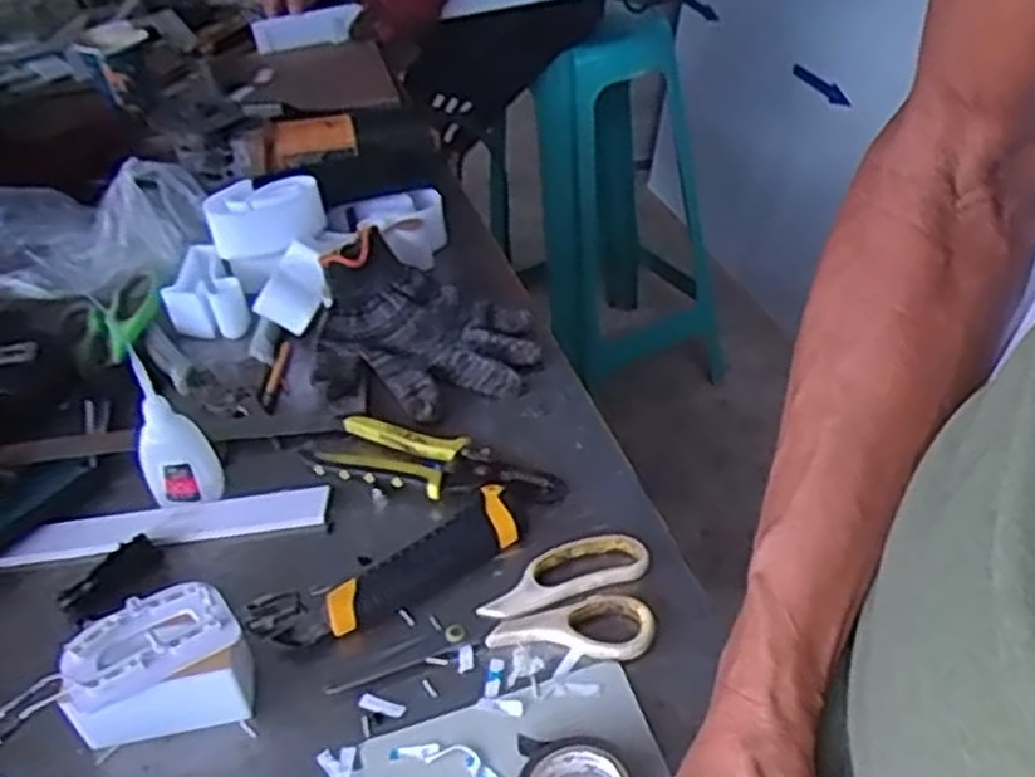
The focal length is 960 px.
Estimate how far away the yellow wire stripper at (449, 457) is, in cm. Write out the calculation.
Opposite edges: (311, 443), (561, 495)
True size ≈ 17.0 cm
Size in the image = √((561 - 311)² + (495 - 443)²) = 255 px
Depth = focal length · true size / size in the image = 960 · 17.0 / 255 = 64.0 cm
